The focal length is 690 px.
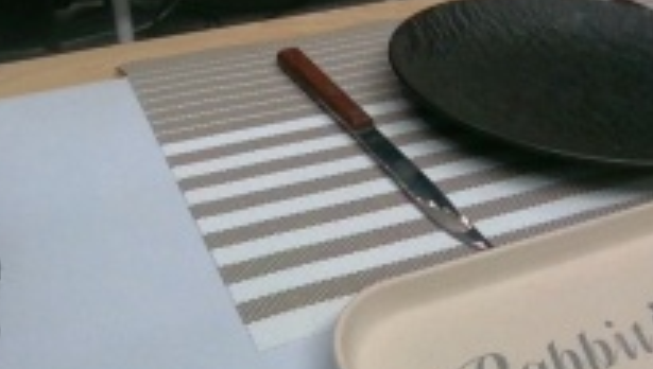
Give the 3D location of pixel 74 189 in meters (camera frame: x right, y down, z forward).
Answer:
(-0.121, 0.002, 0.323)

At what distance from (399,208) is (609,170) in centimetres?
10.9

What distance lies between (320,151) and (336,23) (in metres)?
0.22

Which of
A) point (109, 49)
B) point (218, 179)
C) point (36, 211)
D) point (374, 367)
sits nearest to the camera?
point (374, 367)

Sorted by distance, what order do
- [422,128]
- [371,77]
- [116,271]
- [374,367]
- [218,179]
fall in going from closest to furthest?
[374,367] → [116,271] → [218,179] → [422,128] → [371,77]

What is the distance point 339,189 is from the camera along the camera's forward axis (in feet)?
1.08

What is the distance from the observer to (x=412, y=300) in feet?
0.86

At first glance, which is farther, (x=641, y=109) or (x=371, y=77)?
(x=371, y=77)

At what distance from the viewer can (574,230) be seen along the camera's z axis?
0.29 m

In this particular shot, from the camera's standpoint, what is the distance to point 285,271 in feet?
0.92

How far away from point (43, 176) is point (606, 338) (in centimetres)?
25.9

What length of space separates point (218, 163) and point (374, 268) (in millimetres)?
104

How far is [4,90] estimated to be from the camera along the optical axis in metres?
0.43

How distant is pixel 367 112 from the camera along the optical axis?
38.8 cm

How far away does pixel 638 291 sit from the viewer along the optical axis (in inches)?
10.90

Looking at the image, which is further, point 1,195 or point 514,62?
point 514,62

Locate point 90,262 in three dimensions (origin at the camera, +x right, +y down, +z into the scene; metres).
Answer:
(-0.099, 0.033, 0.282)

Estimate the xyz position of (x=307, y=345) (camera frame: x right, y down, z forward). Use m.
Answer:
(-0.007, 0.058, 0.251)

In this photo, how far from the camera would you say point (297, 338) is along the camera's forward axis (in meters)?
0.25

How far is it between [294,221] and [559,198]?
12.3 cm

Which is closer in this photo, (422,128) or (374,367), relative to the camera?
(374,367)

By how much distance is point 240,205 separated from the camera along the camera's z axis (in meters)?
0.32

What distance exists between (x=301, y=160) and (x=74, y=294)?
131 millimetres
